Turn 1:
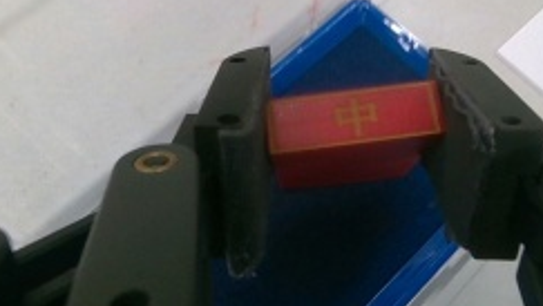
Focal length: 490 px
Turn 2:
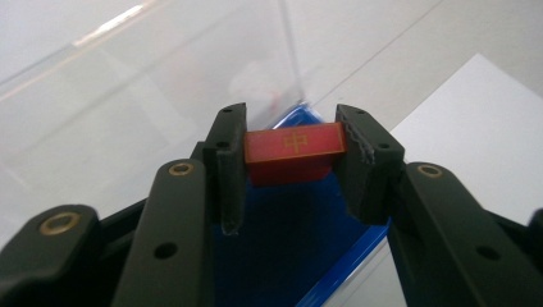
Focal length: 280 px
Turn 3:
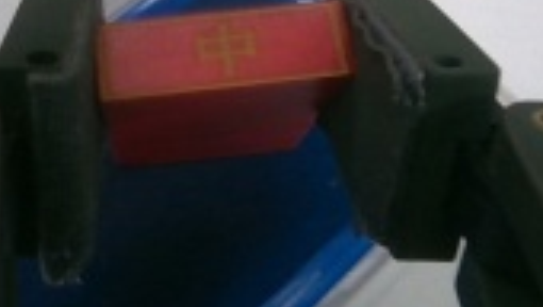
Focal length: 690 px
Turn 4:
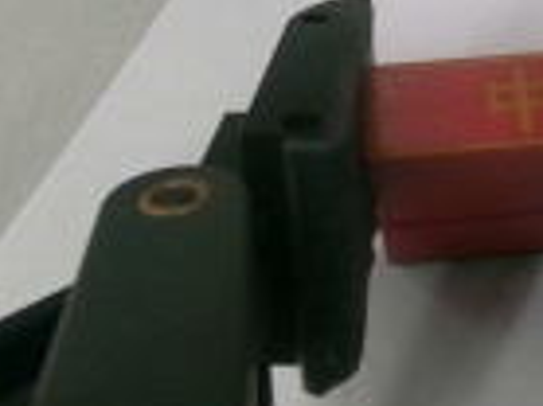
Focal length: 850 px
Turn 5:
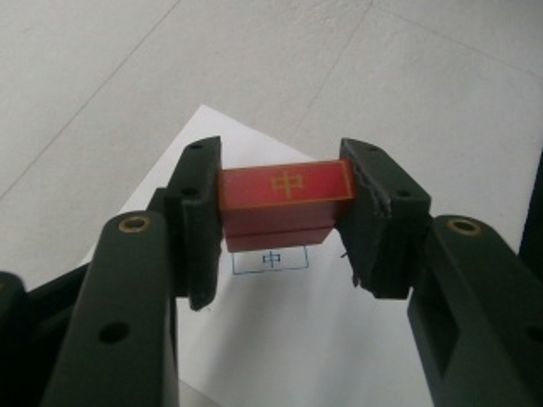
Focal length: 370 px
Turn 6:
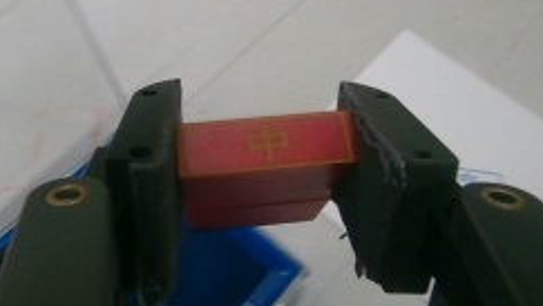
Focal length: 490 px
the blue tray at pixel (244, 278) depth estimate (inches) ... 6.4
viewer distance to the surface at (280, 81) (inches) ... 8.5
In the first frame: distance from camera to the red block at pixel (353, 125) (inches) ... 3.9
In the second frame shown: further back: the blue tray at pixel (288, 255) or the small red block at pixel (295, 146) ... blue tray
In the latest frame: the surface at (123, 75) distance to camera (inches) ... 8.2
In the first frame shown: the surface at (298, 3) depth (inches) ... 7.4
